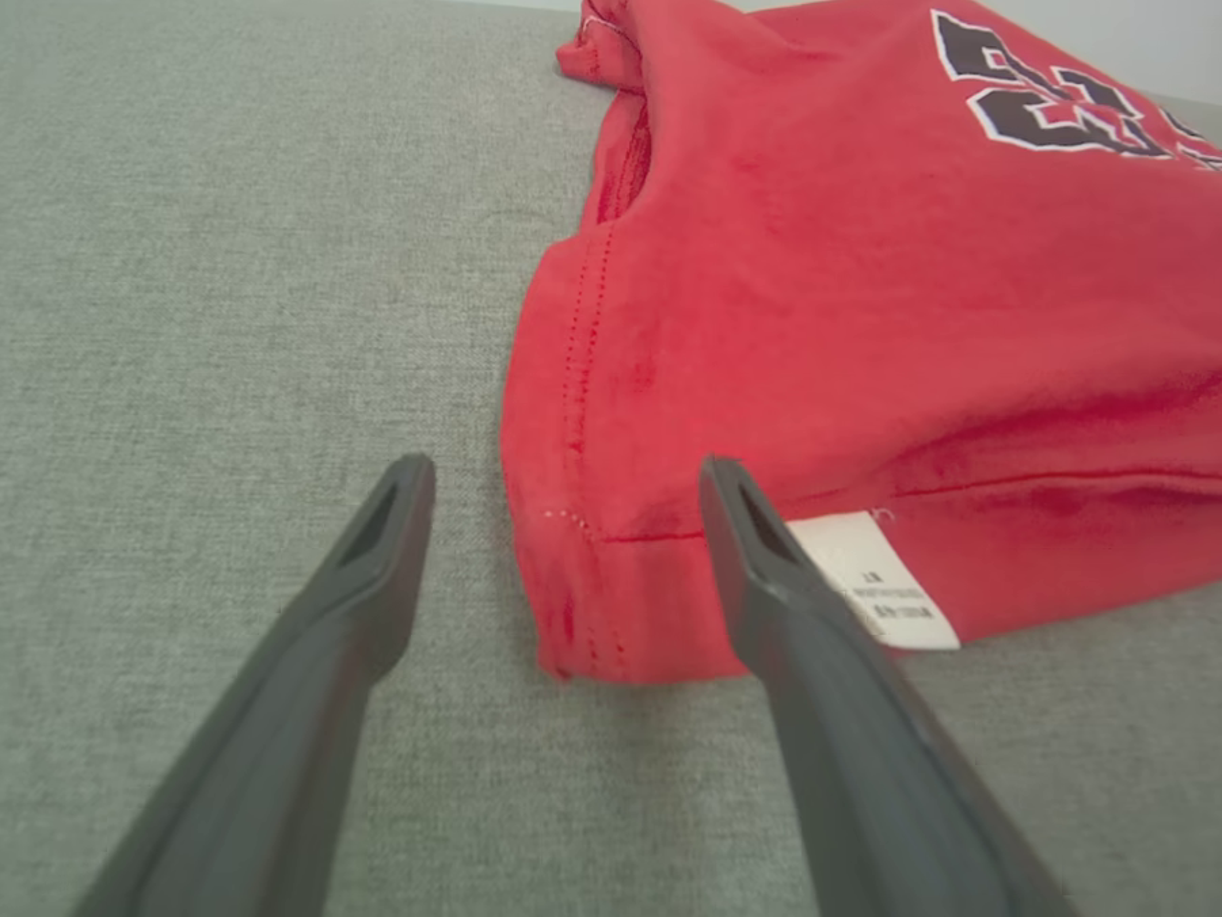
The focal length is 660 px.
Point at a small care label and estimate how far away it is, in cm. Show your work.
Pixel: (845, 545)
Edge pixels: (825, 515), (923, 649)
Apparent size = √((923 − 825)² + (649 − 515)²) = 166 px
Real size ≈ 3.1 cm
Depth = focal length × real size / apparent size = 660 × 3.1 / 166 = 12.3 cm
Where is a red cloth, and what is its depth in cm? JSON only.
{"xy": [929, 284], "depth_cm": 17.6}
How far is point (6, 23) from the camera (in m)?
0.27
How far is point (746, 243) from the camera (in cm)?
18.3
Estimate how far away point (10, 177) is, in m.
0.19
